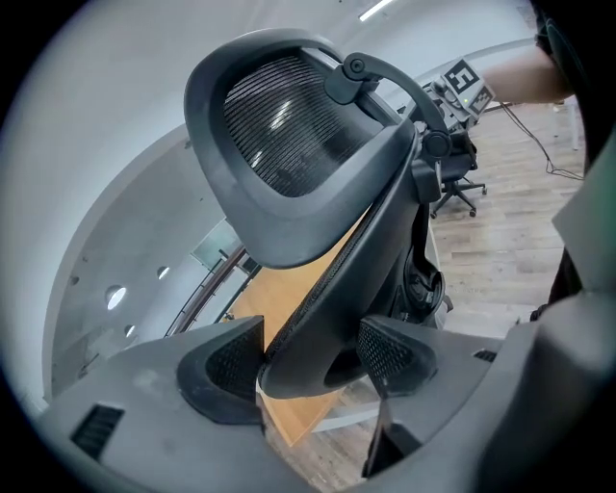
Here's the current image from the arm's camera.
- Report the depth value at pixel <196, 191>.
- 3.72 m.
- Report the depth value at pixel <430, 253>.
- 0.70 m.
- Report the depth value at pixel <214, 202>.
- 4.77 m.
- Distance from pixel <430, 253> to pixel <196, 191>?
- 5.49 m.
